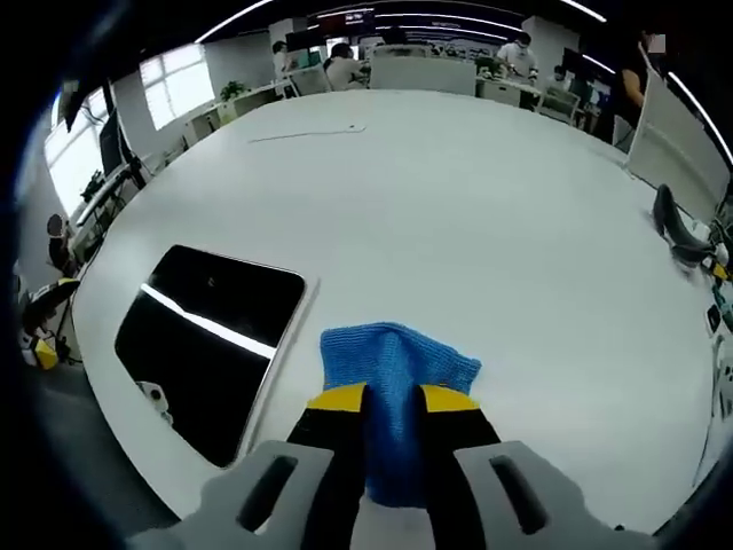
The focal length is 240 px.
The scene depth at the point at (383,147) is 33.7 cm.
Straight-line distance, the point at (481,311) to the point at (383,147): 29.7 cm.
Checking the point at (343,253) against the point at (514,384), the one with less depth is the point at (514,384).
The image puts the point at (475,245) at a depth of 20.0 cm.
